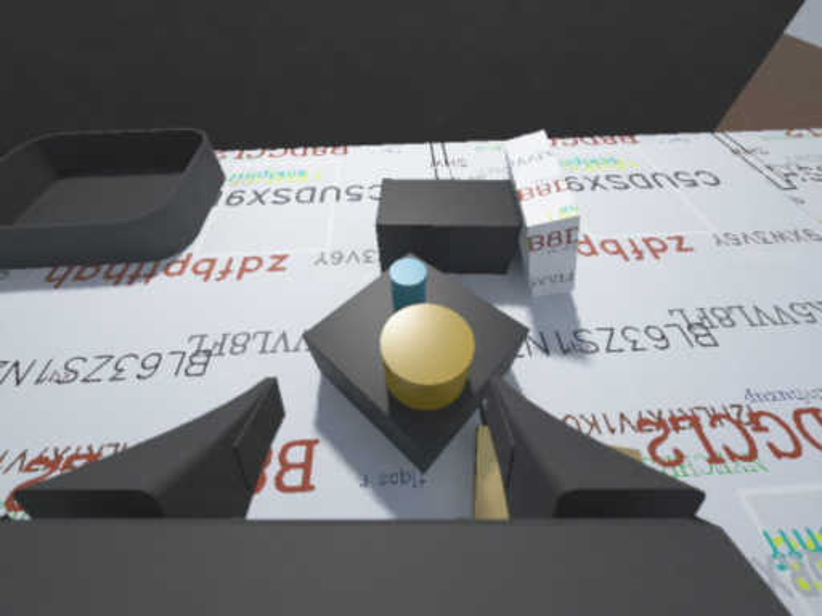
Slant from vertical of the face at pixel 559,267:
0 degrees
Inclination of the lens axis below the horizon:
53 degrees
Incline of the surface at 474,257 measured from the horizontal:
90 degrees
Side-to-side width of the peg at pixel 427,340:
41 mm
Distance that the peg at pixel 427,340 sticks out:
29 mm
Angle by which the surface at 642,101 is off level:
90 degrees
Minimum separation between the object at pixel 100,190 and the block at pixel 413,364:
185 mm
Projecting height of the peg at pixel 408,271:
27 mm
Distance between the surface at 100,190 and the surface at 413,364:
414 mm
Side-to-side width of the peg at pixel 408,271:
19 mm
